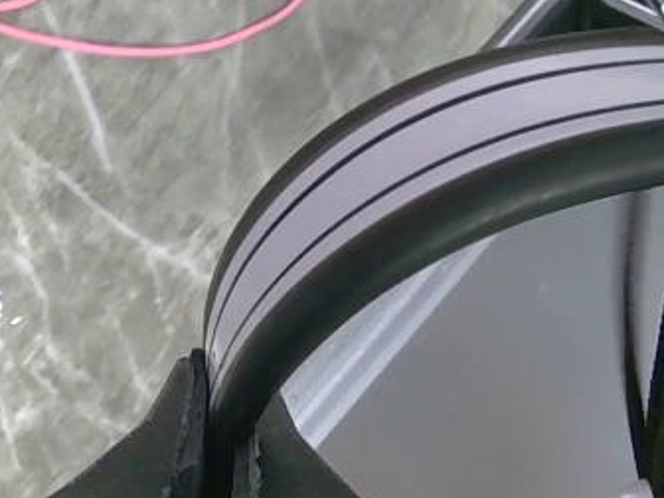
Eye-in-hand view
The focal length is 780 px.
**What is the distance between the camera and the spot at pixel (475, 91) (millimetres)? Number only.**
108

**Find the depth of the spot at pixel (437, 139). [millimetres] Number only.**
103

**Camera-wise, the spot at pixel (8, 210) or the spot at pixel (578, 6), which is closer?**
spot at pixel (8, 210)

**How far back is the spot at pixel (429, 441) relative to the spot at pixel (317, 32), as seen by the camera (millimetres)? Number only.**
88

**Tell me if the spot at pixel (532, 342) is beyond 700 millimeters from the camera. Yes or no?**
No.

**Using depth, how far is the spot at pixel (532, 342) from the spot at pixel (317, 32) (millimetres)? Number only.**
256

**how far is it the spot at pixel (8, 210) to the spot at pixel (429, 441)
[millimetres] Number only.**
298

